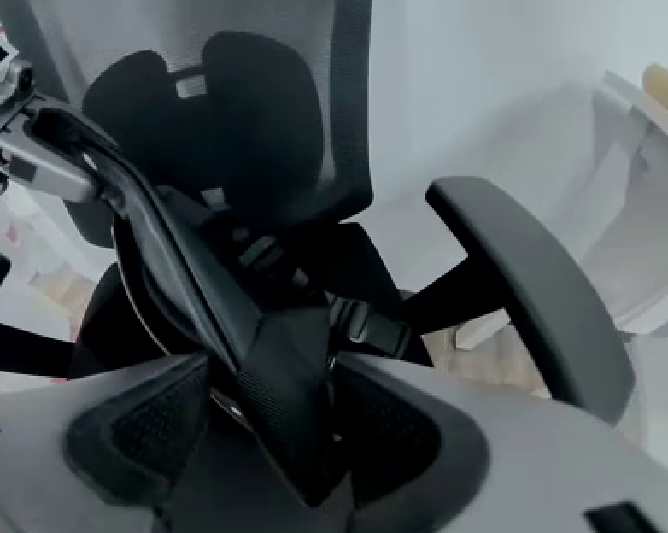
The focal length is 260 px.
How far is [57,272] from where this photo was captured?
2.378ft

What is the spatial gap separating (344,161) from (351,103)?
0.079 meters

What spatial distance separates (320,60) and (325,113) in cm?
6.6

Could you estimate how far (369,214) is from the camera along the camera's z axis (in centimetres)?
54.8

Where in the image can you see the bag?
[286, 393]

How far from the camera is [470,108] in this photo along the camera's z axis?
36.4cm

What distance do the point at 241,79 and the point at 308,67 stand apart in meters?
0.083

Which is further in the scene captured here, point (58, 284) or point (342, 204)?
point (58, 284)

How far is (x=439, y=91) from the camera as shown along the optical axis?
1.150 feet

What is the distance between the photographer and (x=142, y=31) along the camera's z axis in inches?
6.68

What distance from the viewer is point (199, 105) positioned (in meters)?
0.249

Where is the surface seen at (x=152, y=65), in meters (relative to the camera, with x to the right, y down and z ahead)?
(-0.204, -0.239, 0.201)

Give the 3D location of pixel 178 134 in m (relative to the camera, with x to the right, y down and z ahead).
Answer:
(-0.194, -0.170, 0.262)

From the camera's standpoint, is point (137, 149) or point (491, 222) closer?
point (491, 222)

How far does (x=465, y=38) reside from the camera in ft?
0.925

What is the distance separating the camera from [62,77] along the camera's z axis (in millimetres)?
159

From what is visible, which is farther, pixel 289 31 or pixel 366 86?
pixel 366 86

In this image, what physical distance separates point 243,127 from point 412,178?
329 millimetres
